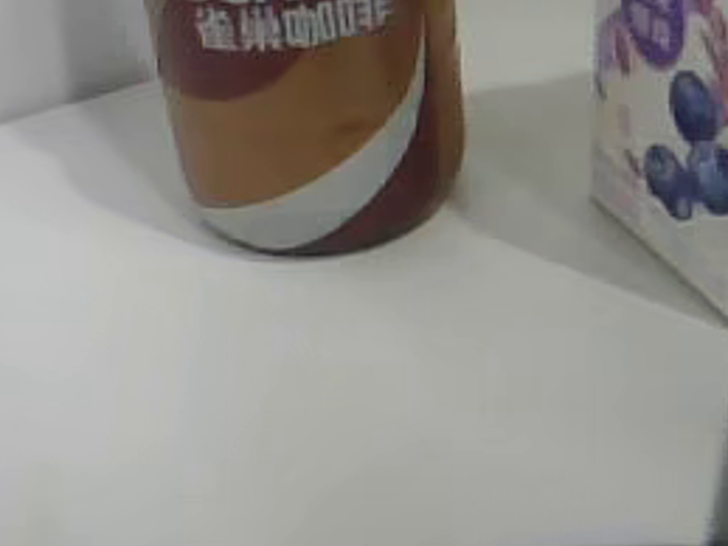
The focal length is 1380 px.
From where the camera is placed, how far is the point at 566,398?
219mm

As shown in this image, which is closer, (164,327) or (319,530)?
(319,530)

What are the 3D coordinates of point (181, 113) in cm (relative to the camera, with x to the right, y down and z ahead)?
(-3.4, -2.9, 25.6)

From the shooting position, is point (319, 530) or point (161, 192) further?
point (161, 192)

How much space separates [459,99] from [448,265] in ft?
0.110

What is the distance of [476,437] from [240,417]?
0.128 feet

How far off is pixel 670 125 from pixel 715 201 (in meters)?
0.015

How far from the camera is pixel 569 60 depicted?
1.049ft

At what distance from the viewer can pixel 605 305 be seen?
0.239 m

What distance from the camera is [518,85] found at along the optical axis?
0.312 meters

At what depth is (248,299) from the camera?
0.828 feet

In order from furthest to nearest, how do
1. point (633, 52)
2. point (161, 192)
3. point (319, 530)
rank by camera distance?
1. point (161, 192)
2. point (633, 52)
3. point (319, 530)

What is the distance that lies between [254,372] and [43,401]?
1.44 inches

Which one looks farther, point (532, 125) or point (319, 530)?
point (532, 125)

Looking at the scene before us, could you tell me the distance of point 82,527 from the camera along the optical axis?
20.5 centimetres

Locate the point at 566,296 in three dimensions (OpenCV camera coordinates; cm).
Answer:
(3.5, 0.4, 24.2)

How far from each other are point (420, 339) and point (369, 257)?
29mm

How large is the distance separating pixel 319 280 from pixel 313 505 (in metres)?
0.062

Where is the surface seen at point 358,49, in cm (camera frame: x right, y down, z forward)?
(-0.1, -3.8, 23.9)

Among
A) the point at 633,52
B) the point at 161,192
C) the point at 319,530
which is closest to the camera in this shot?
the point at 319,530

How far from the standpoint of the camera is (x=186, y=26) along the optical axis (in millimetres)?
241

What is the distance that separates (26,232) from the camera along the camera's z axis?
283mm

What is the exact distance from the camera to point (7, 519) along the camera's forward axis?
0.209 metres
